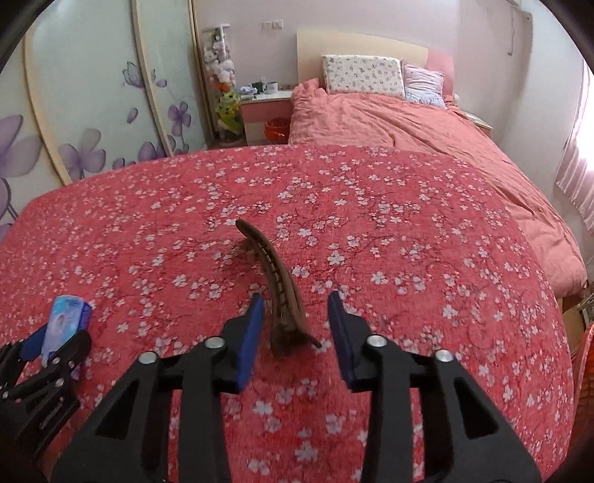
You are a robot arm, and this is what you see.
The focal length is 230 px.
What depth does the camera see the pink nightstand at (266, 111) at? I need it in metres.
About 1.560 metres.
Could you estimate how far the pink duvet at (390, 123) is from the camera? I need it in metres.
1.085 metres, roughly.
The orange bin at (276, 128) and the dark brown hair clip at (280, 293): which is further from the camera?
That's the orange bin.
